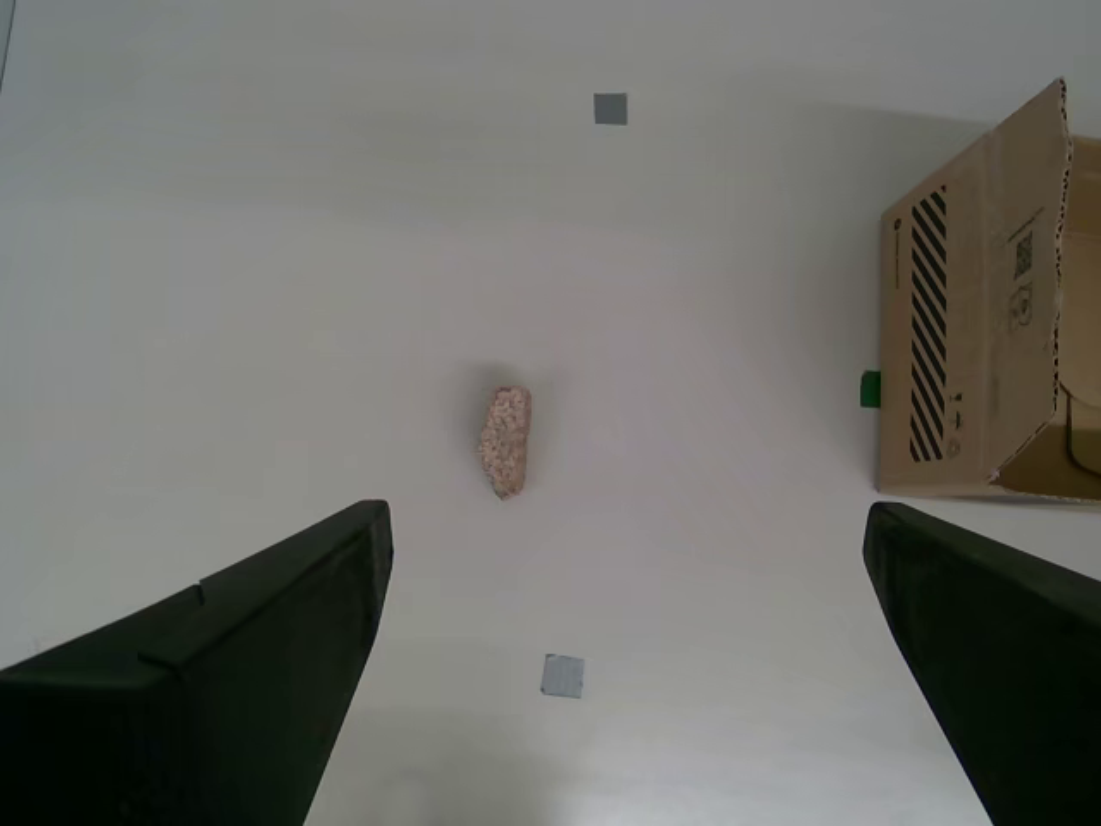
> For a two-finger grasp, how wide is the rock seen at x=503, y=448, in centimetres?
Approx. 2.8 centimetres
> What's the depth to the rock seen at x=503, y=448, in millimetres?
Approx. 410 millimetres
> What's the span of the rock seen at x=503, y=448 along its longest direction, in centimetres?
Approx. 6.7 centimetres
